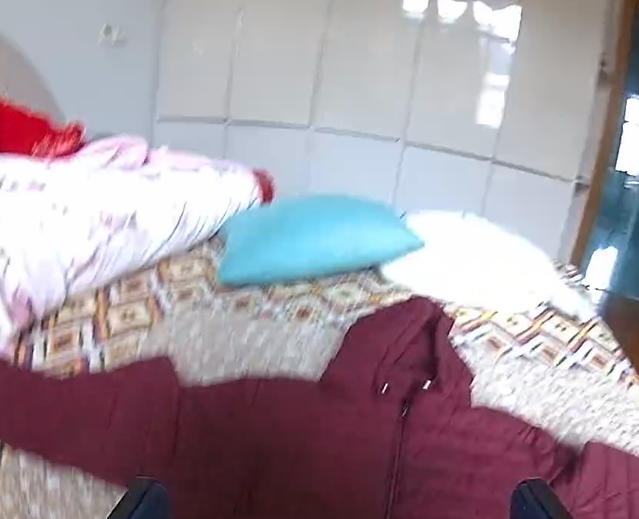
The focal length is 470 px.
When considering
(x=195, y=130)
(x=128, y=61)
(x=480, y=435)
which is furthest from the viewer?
(x=195, y=130)

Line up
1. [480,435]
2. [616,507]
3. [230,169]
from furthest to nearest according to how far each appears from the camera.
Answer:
[230,169] > [480,435] > [616,507]

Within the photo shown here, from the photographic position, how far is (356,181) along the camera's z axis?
2160 mm

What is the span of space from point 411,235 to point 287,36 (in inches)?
58.34

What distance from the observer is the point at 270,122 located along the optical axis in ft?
7.024

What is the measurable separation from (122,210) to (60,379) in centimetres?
42.3

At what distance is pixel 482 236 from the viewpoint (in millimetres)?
965

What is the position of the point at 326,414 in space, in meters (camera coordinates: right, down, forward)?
(0.007, 0.179, 0.526)

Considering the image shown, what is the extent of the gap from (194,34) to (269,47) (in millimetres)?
394

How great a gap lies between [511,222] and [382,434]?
182.3 centimetres

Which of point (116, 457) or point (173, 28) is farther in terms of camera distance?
point (173, 28)

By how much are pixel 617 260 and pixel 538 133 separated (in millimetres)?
1501

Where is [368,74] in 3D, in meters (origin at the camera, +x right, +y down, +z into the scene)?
(0.207, -0.836, 1.994)

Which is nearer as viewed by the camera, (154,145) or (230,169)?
(230,169)

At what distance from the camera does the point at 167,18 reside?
2063mm

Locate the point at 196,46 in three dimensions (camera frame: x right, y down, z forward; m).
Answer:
(-0.592, -1.061, 2.086)

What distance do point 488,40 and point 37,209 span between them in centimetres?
188.6

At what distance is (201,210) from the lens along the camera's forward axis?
1.092 metres

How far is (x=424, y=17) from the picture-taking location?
1868 mm

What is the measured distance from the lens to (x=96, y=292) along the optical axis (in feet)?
2.810

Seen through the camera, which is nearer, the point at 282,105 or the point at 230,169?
the point at 230,169

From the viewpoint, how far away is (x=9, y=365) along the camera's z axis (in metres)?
0.545

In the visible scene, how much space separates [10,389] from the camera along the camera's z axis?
0.496m
